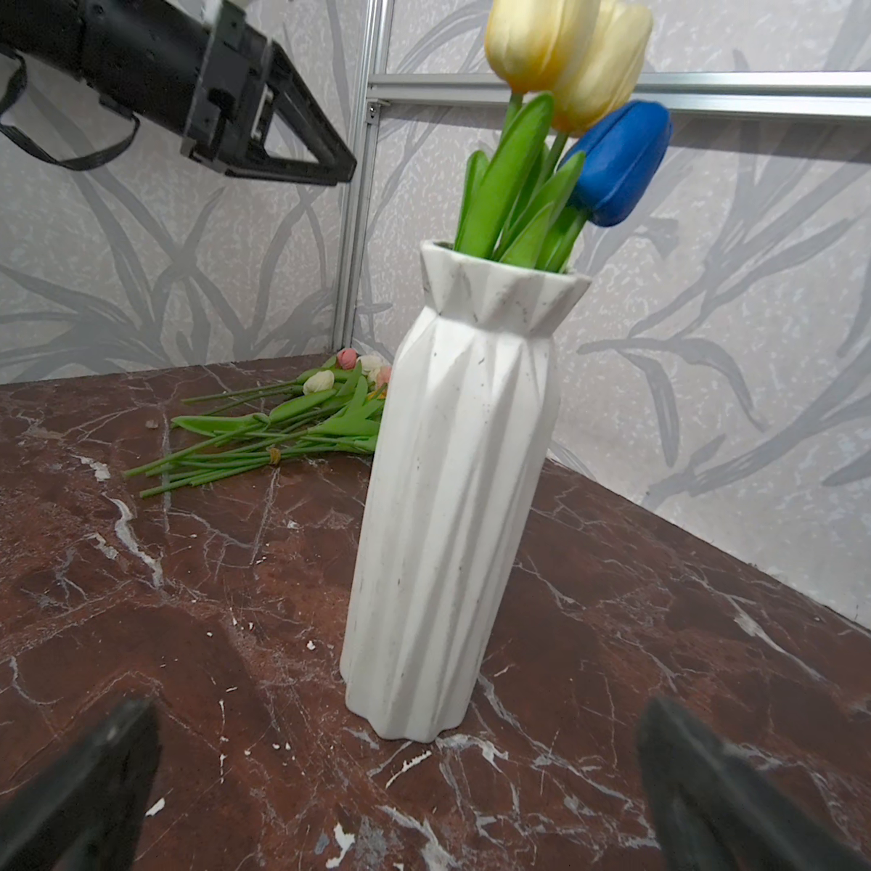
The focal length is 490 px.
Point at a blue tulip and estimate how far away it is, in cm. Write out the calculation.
Position in the image: (625, 143)
Edges: (586, 133), (649, 181)
Apparent span = sqrt((649 - 586)**2 + (181 - 133)**2) = 79 px
Actual span ~ 3.0 cm
Distance = focal length * actual span / apparent span = 490 * 3.0 / 79 = 18.6 cm
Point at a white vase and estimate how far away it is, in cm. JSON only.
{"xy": [475, 391], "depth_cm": 19.5}
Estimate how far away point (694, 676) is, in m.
0.35
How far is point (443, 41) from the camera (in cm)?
69.7
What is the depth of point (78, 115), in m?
0.58
